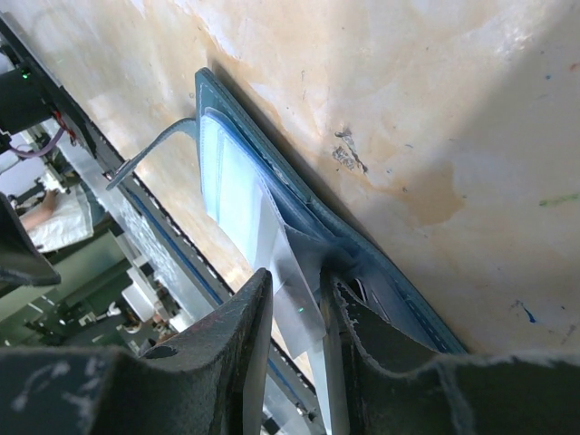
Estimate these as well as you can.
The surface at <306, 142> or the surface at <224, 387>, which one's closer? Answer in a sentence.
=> Measured from the camera, the closer of the surface at <224, 387> and the surface at <306, 142> is the surface at <224, 387>.
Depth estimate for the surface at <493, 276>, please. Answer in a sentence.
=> Measured from the camera, the surface at <493, 276> is 0.088 m away.
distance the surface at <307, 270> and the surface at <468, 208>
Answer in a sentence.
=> Measured in 3D, the distance from the surface at <307, 270> to the surface at <468, 208> is 0.061 m.
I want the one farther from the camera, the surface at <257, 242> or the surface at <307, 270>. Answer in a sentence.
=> From the camera's viewpoint, the farther of the surface at <257, 242> and the surface at <307, 270> is the surface at <257, 242>.
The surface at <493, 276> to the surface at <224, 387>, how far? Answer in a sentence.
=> The surface at <224, 387> lies at a distance from the surface at <493, 276> of about 0.064 m.
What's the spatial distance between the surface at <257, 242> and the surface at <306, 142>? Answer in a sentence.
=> Measured point to point, the surface at <257, 242> and the surface at <306, 142> are 0.061 m apart.
